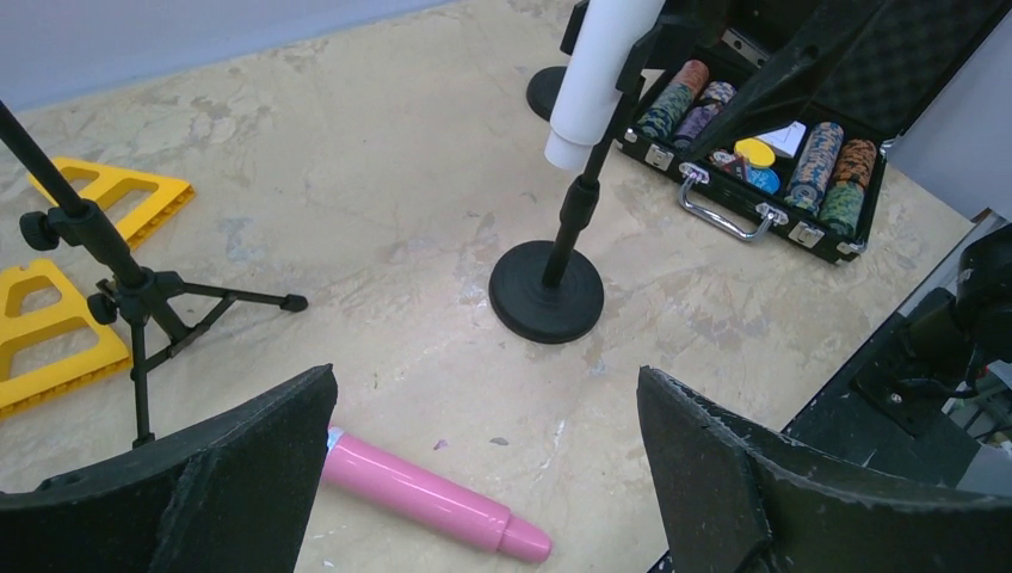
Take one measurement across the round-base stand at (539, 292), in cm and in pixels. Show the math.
Physical size ≈ 10.9 cm
Edge pixels: (489, 292), (603, 292)
Size in pixels = 603 - 489 = 114 px
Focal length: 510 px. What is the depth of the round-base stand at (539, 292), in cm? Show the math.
Distance from the camera = focal length × physical size / size in pixels = 510 × 10.9 / 114 = 48.8 cm
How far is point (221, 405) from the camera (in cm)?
39.4
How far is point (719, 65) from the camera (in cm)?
69.5
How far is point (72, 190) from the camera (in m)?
0.272
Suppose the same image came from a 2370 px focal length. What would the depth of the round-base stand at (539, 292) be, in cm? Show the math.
Distance from the camera = focal length × physical size / size in pixels = 2370 × 10.9 / 114 = 226.6 cm
